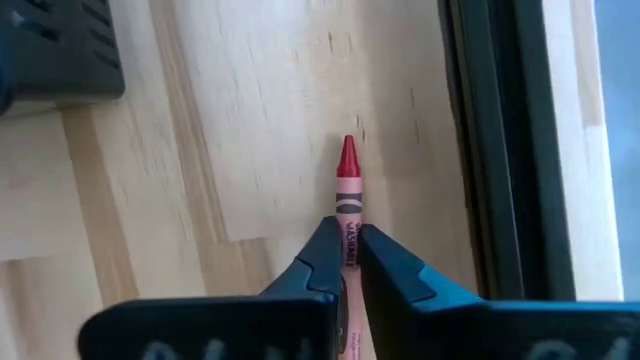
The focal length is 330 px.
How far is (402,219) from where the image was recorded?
4.02 inches

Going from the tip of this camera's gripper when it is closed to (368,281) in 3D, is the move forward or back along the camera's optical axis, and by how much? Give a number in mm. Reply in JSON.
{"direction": "back", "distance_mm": 23}

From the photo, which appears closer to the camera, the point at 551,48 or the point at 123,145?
the point at 551,48

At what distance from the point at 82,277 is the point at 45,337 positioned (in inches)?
1.23

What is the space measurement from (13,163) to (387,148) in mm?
136

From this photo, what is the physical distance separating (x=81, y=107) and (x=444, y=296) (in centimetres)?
12.9

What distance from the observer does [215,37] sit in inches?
4.10

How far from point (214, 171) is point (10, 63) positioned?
0.056m

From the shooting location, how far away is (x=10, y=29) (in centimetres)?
6.3

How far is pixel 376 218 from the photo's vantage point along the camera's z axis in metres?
0.103

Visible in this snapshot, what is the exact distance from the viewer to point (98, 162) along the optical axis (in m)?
0.114

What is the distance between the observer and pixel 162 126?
0.360ft

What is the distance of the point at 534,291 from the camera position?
0.093 meters

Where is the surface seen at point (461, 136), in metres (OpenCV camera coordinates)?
(0.040, -0.013, 0.097)

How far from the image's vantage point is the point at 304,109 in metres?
0.103

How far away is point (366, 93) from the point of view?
9.9 centimetres

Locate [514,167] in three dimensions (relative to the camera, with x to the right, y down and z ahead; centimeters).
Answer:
(5.3, -0.4, 9.1)

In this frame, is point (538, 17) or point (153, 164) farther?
point (153, 164)

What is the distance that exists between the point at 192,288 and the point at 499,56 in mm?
123

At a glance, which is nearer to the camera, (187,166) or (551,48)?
(551,48)

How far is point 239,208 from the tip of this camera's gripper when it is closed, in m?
0.041

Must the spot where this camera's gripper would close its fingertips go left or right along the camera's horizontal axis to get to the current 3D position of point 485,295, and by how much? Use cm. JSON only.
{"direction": "right", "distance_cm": 3.9}

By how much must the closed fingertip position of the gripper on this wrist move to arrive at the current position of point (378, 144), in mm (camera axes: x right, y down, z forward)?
(5, -30, -9)

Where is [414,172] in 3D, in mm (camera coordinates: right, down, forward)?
(27, -3, 100)
